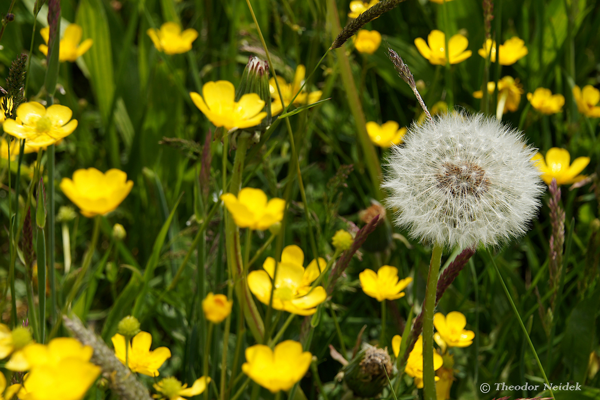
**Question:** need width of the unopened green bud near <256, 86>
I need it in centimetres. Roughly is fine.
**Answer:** 1

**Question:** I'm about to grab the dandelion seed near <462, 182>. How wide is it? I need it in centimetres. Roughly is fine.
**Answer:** 5

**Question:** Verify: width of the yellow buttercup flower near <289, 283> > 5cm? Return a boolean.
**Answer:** false

